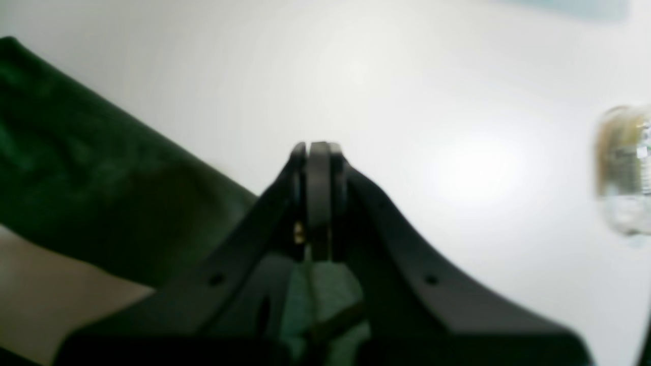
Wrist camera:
Prompt: Let me know the depth of pixel [313, 313]. I need it in mm. A rough figure will do.
Response: 191

Prompt: For this photo, is pixel [47, 240] or pixel [608, 271] closer to the camera?
Response: pixel [47, 240]

Prompt: Quick one: depth of pixel [179, 27]? I need it in mm. A rough figure will do.
Response: 185

Prompt: What's the as-the-crow-flies distance from pixel [521, 141] to pixel [313, 313]? I need it in mm. A rough figure will do.
Response: 196

Prompt: In this picture, how far from the camera is pixel [521, 141]? I need it in mm. A rough figure will do.
Response: 206

